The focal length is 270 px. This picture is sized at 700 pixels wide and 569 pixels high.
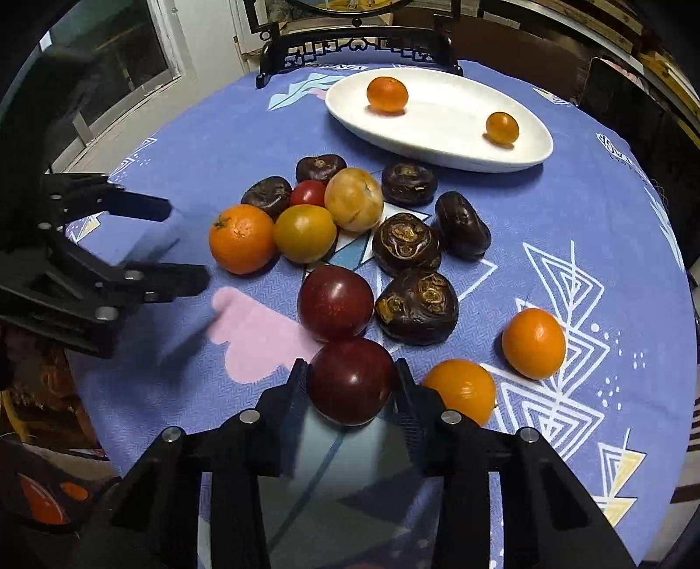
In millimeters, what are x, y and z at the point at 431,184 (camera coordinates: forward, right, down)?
(175, 57, -81)

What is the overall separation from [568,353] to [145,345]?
287 millimetres

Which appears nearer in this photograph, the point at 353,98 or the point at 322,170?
the point at 322,170

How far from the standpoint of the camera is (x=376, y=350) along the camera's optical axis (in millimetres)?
115

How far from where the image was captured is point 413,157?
0.632 ft

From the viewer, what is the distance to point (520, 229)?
175 millimetres

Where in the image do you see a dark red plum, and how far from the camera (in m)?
[351, 380], 0.105 m

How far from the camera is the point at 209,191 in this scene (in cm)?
21.9

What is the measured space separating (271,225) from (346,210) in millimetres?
47

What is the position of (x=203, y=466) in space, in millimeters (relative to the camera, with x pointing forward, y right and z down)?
(62, -46, 52)

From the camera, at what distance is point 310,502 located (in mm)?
104

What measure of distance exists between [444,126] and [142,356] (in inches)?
13.74

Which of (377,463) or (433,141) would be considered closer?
(377,463)

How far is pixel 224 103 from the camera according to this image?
345 mm

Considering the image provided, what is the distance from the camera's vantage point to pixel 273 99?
0.320 m

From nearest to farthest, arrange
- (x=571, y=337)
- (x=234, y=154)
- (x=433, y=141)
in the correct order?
(x=571, y=337)
(x=433, y=141)
(x=234, y=154)

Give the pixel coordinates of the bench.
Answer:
(591,210)

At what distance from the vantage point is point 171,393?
13.3 cm

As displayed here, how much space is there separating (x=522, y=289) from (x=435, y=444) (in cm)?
13.1
